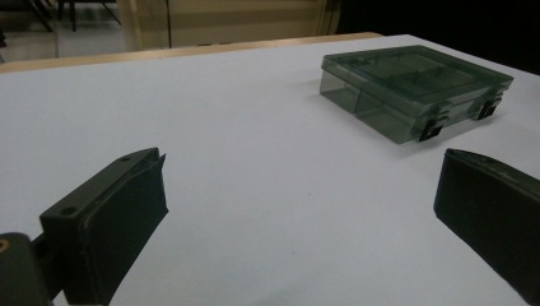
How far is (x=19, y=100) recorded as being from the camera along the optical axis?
26.8cm

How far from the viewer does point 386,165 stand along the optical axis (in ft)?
0.81

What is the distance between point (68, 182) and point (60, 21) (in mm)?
3617

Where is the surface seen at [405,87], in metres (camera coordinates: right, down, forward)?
(0.145, -0.070, 0.293)

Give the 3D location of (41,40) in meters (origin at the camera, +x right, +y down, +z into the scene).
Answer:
(-1.945, -0.961, 2.335)

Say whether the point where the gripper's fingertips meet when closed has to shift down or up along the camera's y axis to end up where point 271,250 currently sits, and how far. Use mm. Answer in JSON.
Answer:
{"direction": "down", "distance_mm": 57}

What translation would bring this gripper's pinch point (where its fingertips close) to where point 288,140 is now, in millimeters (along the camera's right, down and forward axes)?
(8, -13, 150)

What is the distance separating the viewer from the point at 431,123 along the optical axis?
26.4cm

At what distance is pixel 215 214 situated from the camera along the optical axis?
0.18 meters

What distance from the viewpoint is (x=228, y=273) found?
152 mm

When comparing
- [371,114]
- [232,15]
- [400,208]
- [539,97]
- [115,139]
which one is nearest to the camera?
[400,208]

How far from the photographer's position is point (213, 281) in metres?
0.15

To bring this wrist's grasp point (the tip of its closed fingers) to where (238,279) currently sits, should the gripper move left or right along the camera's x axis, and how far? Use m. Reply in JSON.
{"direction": "left", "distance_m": 0.027}

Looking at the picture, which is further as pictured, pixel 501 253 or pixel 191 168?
pixel 191 168

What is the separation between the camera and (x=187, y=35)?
153.1 centimetres

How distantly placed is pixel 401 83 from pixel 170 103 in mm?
250

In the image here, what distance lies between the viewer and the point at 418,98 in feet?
0.83

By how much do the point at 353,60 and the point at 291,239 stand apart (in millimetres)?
249

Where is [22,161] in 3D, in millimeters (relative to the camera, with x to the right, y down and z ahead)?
(-183, 6, 203)

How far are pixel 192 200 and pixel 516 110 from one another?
1.433 ft

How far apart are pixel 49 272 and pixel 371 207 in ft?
0.63

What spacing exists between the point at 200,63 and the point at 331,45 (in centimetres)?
27.6

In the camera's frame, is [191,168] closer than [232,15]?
Yes

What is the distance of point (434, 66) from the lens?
1.165 feet

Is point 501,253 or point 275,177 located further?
point 275,177

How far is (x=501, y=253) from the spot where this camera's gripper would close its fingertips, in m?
0.07

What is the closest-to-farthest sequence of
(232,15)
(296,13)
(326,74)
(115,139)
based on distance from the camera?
(115,139), (326,74), (232,15), (296,13)
